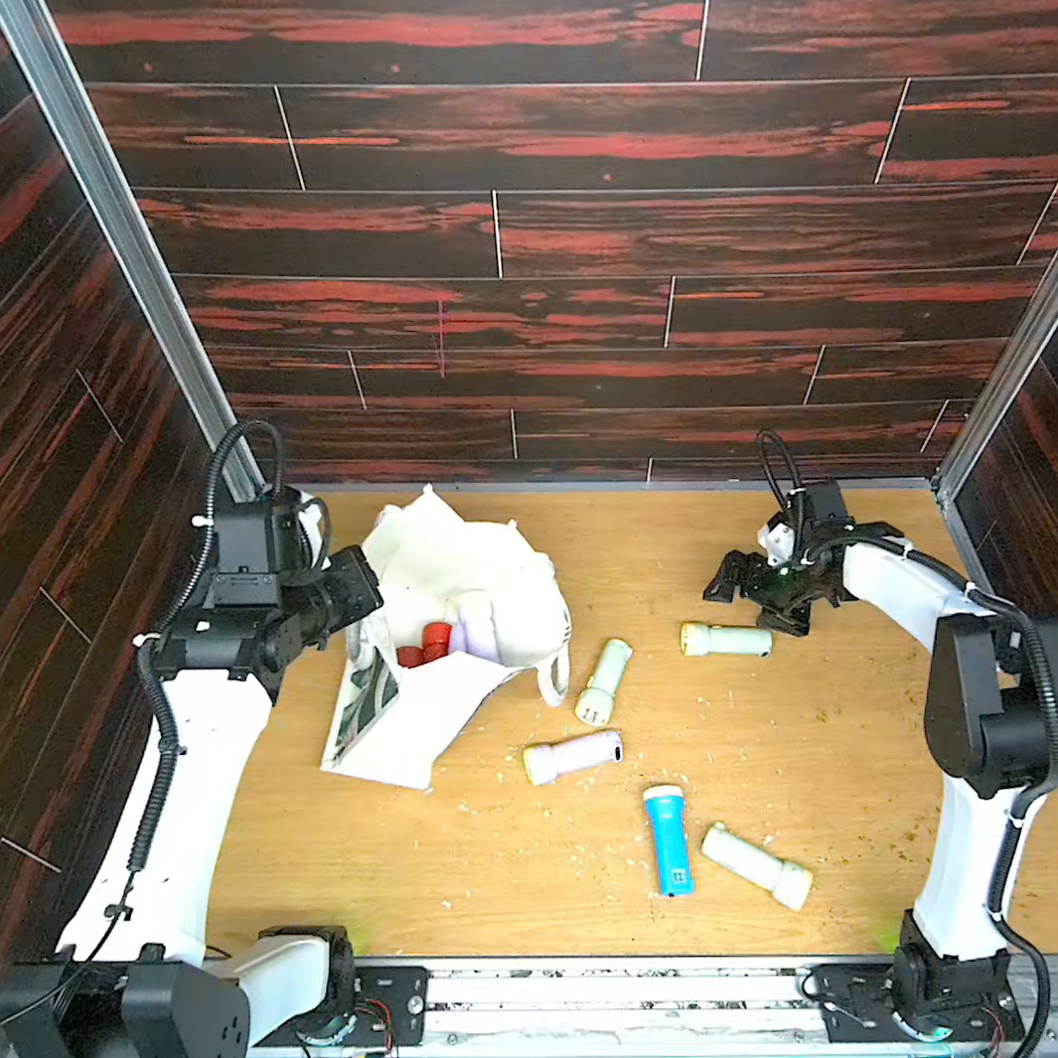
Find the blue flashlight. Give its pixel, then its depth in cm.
(667, 816), 84.6 cm
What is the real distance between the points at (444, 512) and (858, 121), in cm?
62.6
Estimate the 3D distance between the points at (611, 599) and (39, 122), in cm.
87.2
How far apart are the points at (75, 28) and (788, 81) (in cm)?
74.4
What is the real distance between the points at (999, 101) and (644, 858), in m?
0.93
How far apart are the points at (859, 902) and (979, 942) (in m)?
0.19
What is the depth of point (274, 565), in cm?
57.8
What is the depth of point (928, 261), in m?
0.94
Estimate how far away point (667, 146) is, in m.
0.82
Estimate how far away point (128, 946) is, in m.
0.39
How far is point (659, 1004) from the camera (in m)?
0.76
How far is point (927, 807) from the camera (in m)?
0.88
